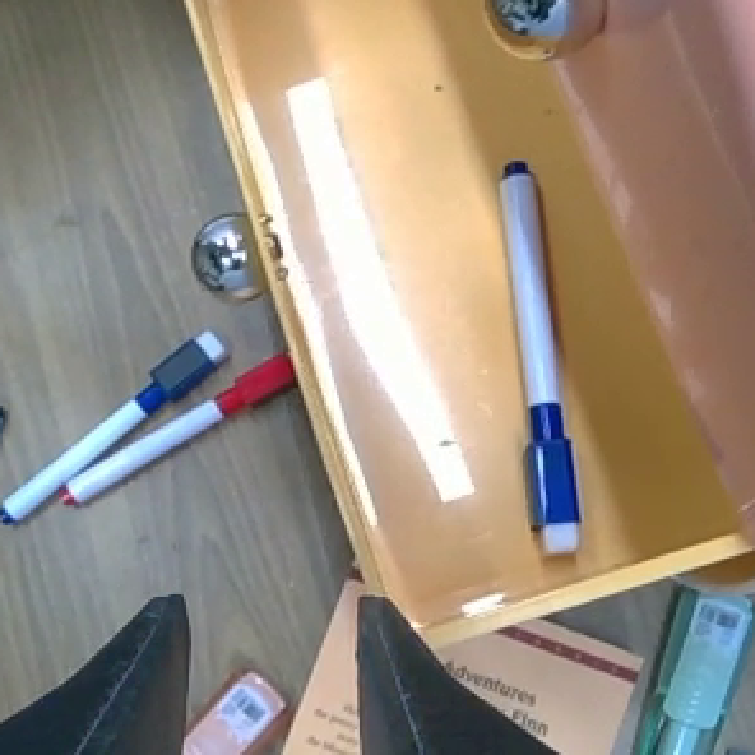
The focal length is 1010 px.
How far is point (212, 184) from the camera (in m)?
0.41
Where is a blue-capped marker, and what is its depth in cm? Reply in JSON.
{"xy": [549, 460], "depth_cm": 26.6}
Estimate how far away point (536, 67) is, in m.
0.29
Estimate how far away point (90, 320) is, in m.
0.41
